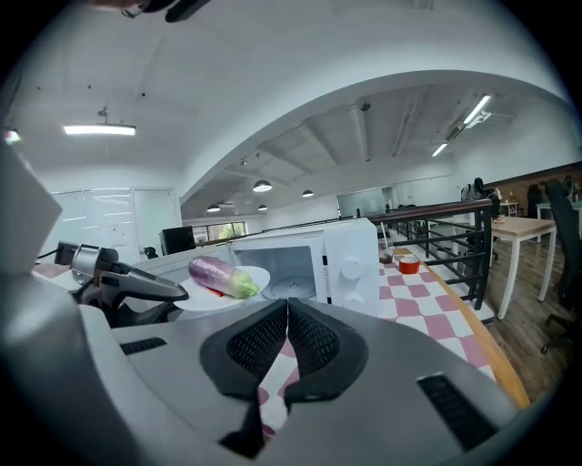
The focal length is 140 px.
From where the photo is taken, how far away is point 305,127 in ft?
9.624

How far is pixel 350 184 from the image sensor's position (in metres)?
4.788

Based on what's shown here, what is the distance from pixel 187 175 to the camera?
96.50 inches

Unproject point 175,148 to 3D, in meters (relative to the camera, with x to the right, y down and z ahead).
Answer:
(-2.861, -1.993, 2.470)

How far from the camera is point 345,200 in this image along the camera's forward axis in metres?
5.052

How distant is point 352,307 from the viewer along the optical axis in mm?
232

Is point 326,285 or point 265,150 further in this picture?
point 265,150

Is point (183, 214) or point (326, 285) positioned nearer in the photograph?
point (326, 285)

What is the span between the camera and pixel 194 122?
6.804 feet

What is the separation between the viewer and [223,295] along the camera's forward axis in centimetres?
17.0

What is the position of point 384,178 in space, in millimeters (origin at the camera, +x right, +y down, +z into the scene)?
(3330, -1832, 4218)

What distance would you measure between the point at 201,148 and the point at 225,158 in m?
0.925

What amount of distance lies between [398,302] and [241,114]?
235.8 centimetres

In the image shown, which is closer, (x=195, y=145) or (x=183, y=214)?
(x=195, y=145)

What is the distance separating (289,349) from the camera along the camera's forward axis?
0.809 ft

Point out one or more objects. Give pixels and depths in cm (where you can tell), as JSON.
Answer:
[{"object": "black railing", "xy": [455, 241]}, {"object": "small red cup", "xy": [409, 264], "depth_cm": 44.8}]

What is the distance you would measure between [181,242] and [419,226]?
15.655 ft

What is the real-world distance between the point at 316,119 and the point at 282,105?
2.164 m
